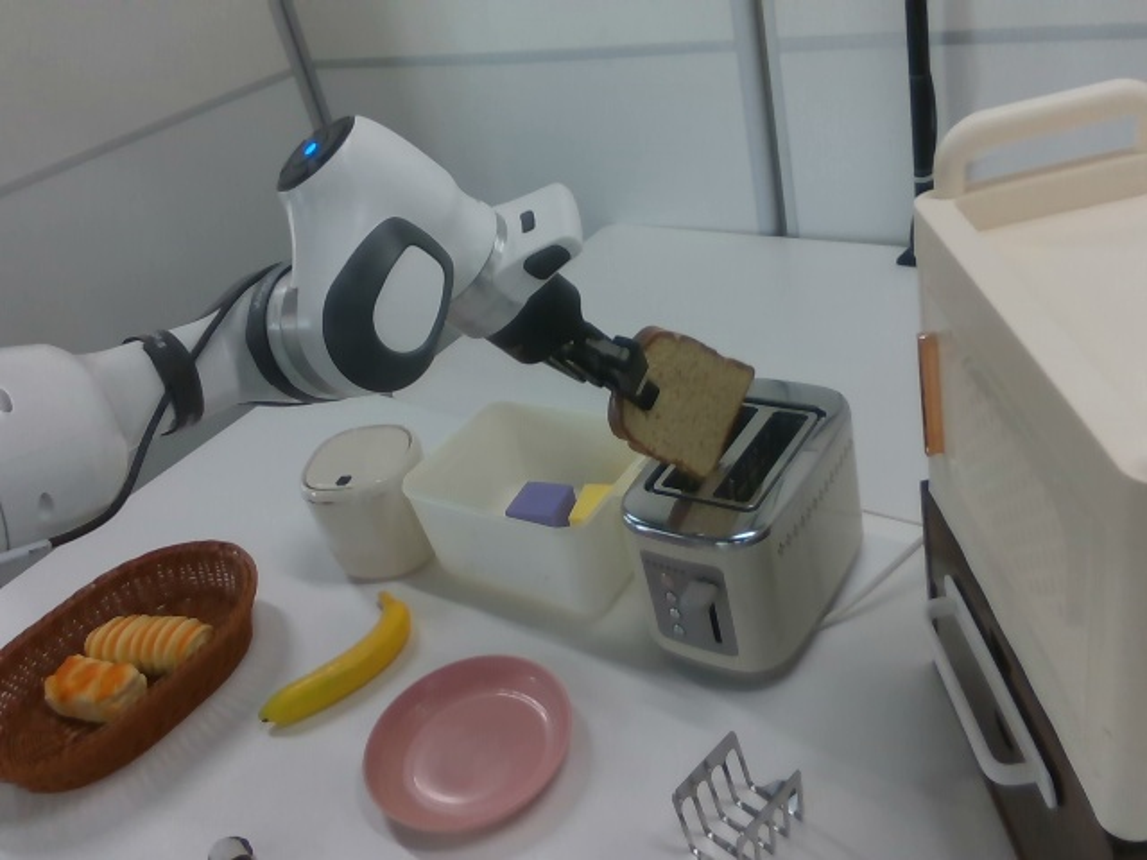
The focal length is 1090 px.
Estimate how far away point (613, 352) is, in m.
0.836
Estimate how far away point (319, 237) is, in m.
0.688
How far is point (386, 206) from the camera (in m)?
0.702
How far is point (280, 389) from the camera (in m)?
0.747
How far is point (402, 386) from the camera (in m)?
0.714
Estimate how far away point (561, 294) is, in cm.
82.0
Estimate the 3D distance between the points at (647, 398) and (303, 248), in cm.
33.4
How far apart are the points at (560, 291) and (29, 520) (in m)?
0.412
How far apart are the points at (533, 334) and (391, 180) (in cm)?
16.6
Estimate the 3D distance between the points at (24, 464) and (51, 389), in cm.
4.2
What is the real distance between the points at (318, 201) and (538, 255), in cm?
15.7
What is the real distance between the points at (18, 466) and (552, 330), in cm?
39.9
